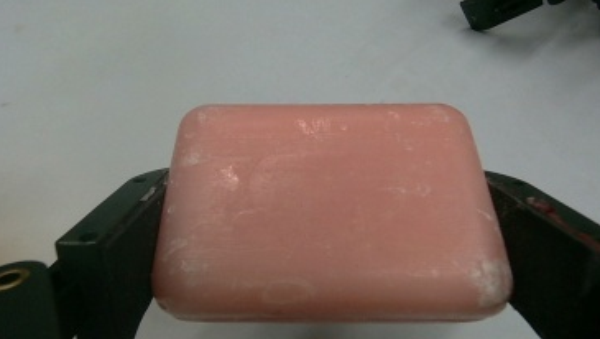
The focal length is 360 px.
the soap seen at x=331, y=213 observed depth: 76 millimeters
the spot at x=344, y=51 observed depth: 225 millimeters
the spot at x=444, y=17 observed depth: 247 millimeters
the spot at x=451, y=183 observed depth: 80 millimeters
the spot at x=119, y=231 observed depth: 66 millimeters
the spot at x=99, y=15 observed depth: 236 millimeters
